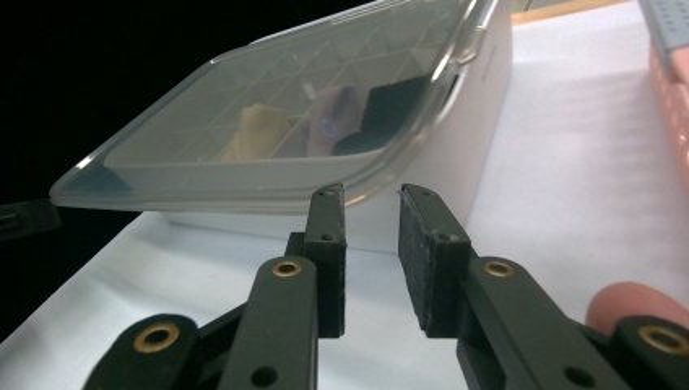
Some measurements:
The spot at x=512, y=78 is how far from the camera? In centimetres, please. 29.2 cm
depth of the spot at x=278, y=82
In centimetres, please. 36.4 cm
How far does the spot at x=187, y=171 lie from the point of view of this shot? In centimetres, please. 22.7 cm
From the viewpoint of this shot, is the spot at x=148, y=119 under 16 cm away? nope
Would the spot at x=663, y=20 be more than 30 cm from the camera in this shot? nope
